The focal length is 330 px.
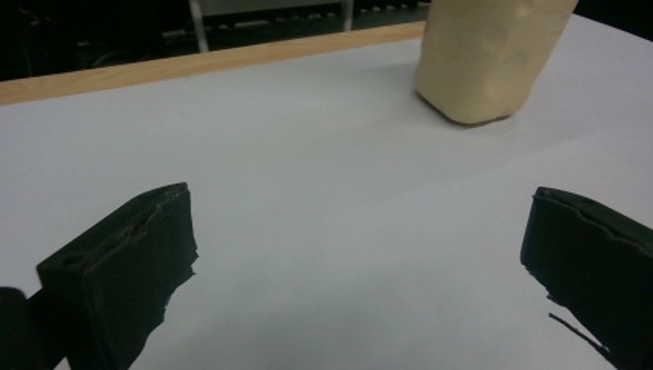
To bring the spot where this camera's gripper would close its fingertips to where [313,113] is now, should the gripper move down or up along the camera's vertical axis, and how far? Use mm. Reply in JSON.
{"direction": "up", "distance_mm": 70}

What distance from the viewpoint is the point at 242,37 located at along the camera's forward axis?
184.3cm

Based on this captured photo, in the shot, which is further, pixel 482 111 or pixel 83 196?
pixel 482 111

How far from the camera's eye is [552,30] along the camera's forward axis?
0.24m

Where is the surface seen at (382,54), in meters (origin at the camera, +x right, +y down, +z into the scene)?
(0.068, -0.153, 0.390)

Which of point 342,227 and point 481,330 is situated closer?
point 481,330

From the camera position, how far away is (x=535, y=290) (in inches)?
7.22

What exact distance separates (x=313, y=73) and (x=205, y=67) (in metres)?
0.14

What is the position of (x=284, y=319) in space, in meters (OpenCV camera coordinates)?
(-0.020, 0.067, 0.164)

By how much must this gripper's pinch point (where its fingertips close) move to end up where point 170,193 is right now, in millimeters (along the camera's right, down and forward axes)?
(-48, -5, -32)

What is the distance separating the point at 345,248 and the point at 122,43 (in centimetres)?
161.2

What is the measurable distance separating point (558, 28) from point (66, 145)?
0.38 m

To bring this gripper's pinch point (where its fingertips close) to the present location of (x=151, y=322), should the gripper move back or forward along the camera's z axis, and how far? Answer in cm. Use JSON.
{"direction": "back", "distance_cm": 4.3}

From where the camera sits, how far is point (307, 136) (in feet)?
0.89

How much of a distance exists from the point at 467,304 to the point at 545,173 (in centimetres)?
14.3

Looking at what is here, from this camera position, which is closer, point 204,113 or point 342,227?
point 342,227

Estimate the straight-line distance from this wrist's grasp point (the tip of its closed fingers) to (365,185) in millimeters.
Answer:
124

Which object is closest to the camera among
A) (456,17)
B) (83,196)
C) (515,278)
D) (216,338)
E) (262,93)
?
(216,338)

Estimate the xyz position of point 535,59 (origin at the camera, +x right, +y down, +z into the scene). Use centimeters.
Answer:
(16.4, -9.8, 25.8)

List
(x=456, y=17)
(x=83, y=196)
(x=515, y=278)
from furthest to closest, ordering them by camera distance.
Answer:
(x=456, y=17)
(x=83, y=196)
(x=515, y=278)

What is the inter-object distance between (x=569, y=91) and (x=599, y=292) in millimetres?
366

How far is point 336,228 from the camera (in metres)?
0.21

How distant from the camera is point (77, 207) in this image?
207 millimetres

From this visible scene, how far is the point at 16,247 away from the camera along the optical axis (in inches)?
7.28

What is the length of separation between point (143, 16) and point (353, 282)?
5.131 ft

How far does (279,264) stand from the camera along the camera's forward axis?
18.7cm

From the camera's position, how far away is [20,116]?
0.888ft
